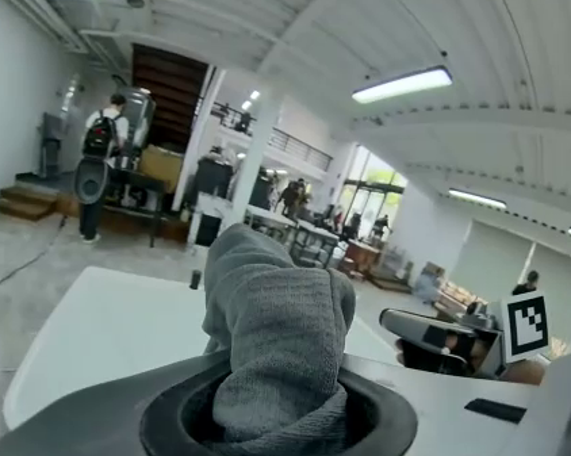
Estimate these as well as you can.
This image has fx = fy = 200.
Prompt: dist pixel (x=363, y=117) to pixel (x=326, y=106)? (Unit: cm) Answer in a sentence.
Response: The straight-line distance between pixel (x=363, y=117) and pixel (x=326, y=106) is 65 cm.

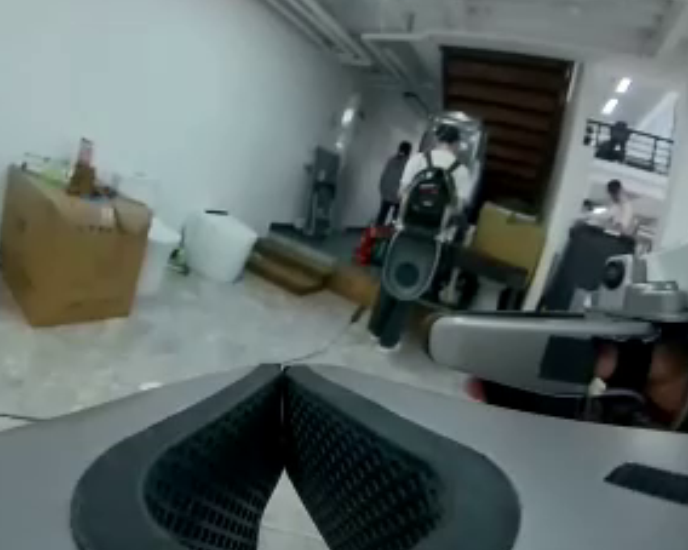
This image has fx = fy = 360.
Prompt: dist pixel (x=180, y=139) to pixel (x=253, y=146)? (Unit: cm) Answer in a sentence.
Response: The straight-line distance between pixel (x=180, y=139) and pixel (x=253, y=146) is 90 cm.

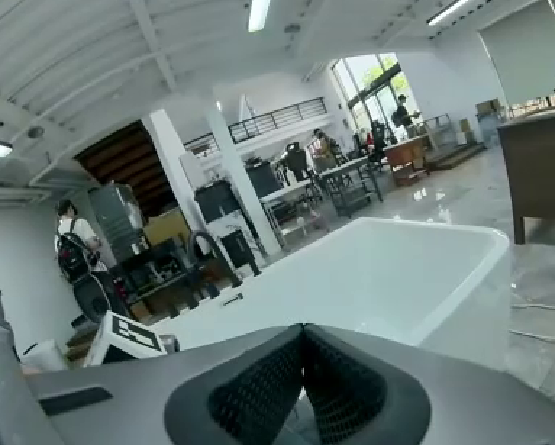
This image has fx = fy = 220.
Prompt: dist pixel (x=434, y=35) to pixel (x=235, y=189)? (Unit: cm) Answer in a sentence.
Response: The straight-line distance between pixel (x=434, y=35) and pixel (x=235, y=189) is 545 cm.

